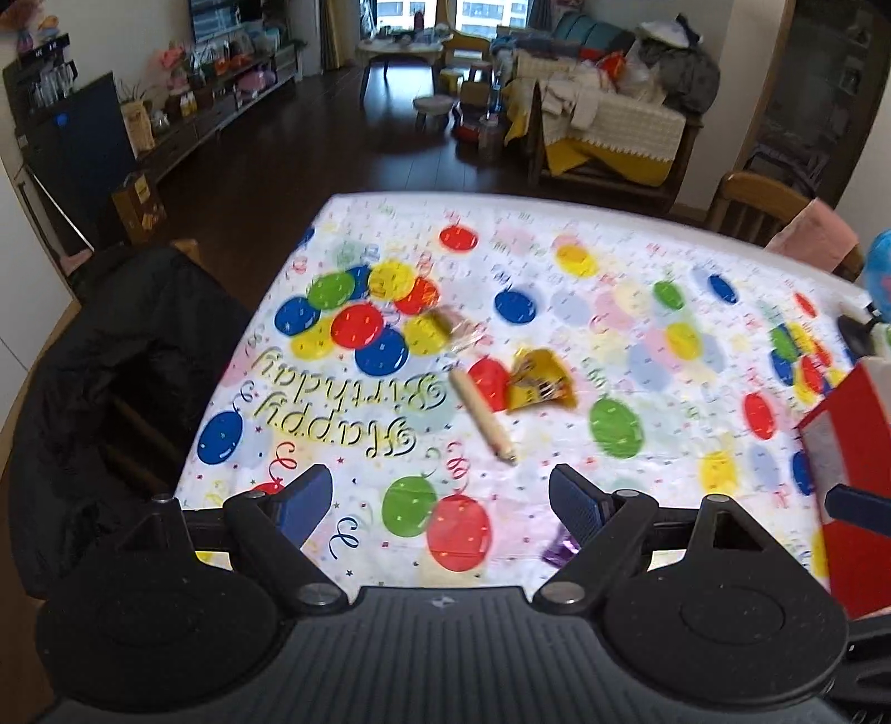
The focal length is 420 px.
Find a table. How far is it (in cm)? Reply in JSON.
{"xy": [641, 223], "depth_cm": 48.5}
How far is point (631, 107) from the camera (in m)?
1.447
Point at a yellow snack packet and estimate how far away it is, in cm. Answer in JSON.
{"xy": [538, 379], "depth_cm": 29.2}
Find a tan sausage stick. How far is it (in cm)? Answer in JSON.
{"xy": [483, 416], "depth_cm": 29.9}
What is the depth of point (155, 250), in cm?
38.8
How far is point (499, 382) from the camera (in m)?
0.323
